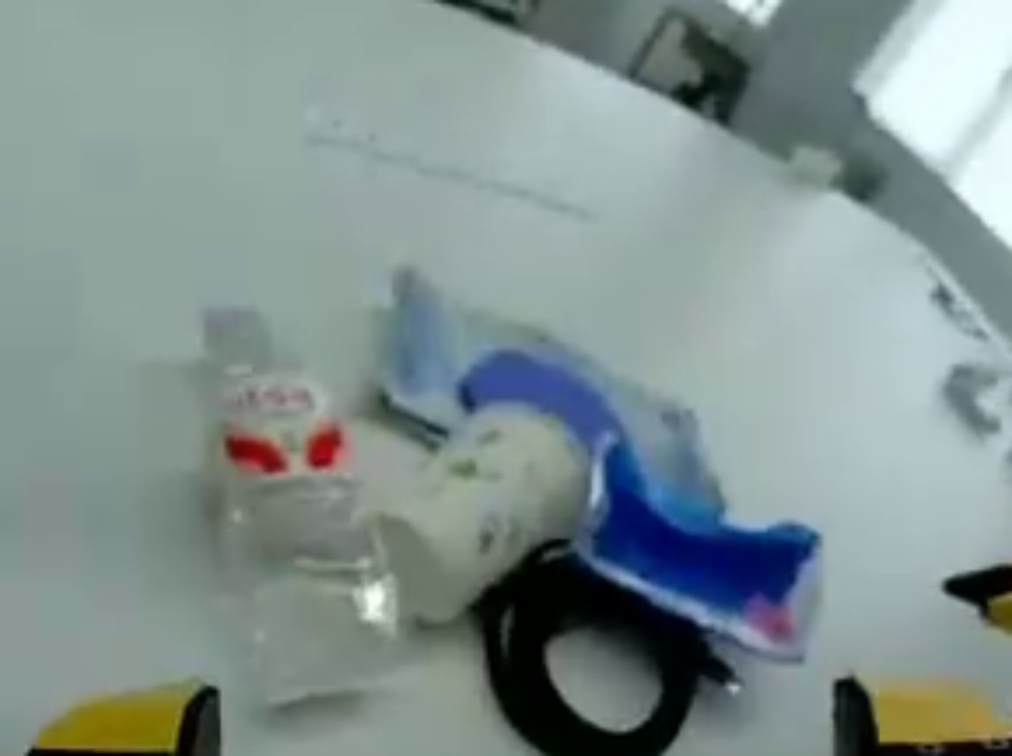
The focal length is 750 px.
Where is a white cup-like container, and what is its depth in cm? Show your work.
Position in the image: (495, 491)
Edge pixels: (439, 453), (516, 565)
Apparent size = √((516 - 439)² + (565 - 453)²) = 136 px
True size ≈ 5.4 cm
Depth = focal length × true size / apparent size = 750 × 5.4 / 136 = 29.8 cm
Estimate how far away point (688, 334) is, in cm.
62.4
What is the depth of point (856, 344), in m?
0.86
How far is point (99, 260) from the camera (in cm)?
34.7
